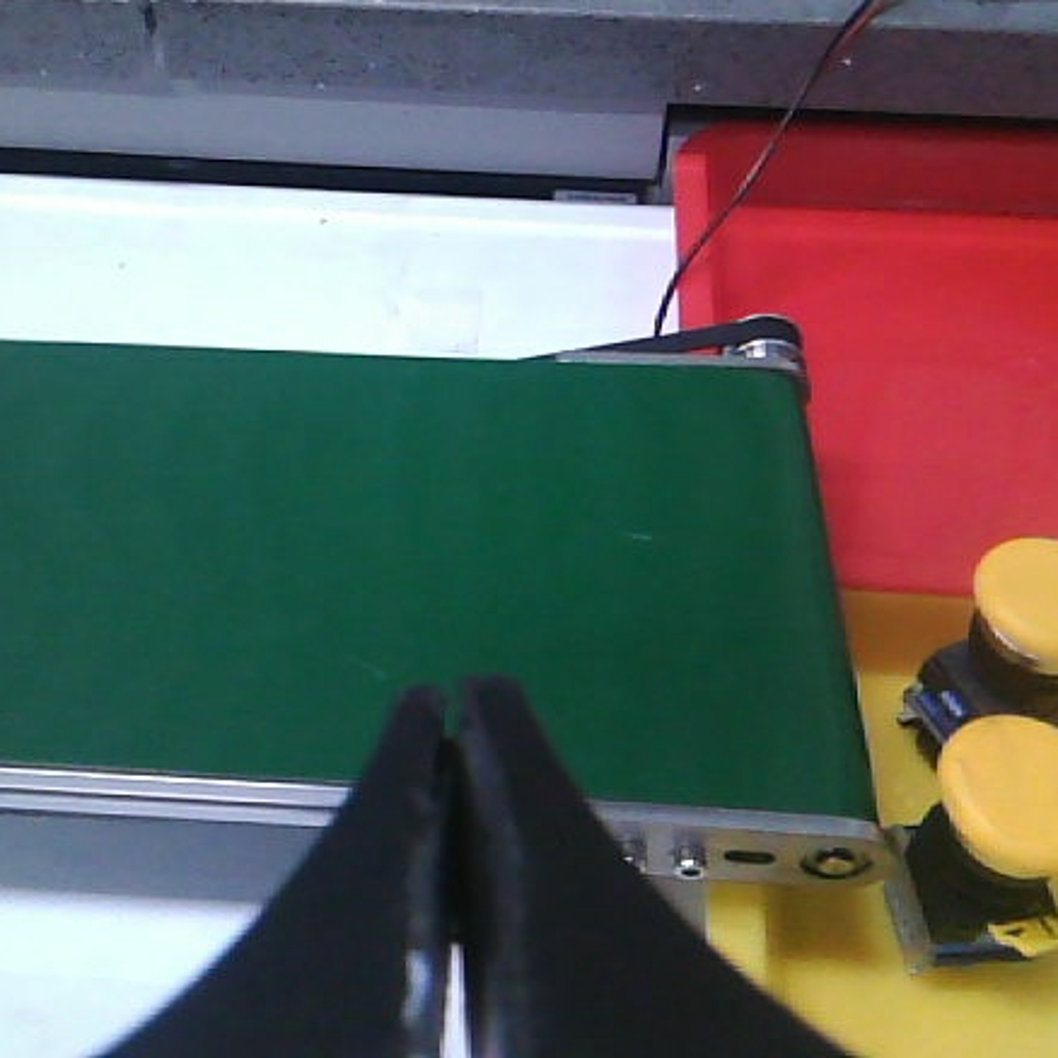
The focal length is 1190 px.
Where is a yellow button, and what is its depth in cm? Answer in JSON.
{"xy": [1025, 793], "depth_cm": 26.6}
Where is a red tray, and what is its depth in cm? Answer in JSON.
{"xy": [1008, 295], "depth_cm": 49.5}
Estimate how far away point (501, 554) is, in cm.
32.6
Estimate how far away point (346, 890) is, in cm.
7.7
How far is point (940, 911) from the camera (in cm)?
29.5
